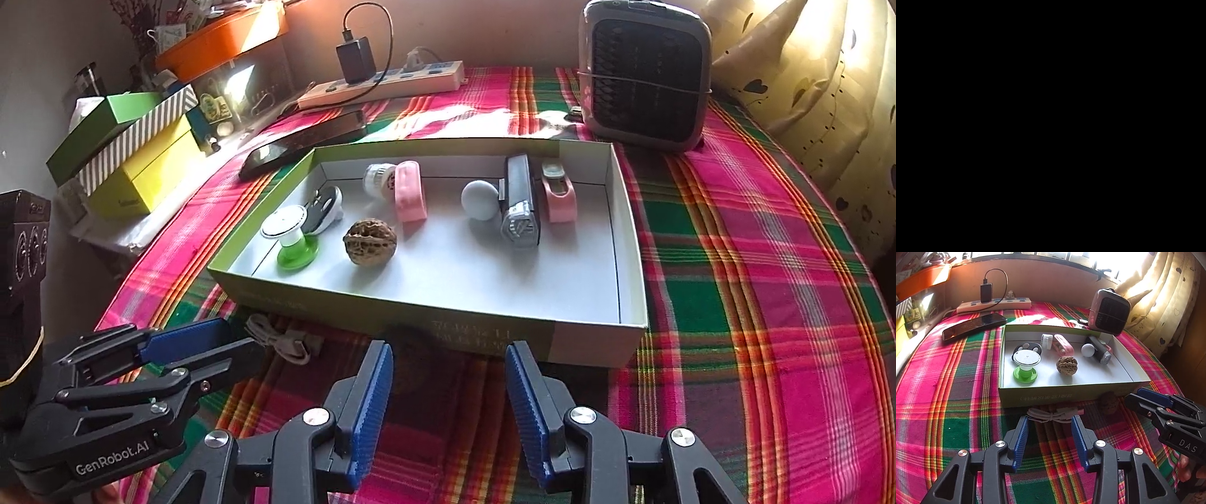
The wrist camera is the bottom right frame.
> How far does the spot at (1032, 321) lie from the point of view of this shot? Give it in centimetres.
31.5 cm.
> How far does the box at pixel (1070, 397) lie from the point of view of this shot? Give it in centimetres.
15.2 cm.
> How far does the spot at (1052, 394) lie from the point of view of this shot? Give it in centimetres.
13.8 cm.
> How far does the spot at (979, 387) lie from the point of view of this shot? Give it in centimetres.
15.5 cm.
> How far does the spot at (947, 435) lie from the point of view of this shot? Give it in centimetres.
10.1 cm.
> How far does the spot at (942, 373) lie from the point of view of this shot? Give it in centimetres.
15.5 cm.
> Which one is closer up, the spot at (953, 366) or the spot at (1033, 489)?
The spot at (1033, 489).
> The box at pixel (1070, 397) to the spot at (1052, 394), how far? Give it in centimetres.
2.7 cm.
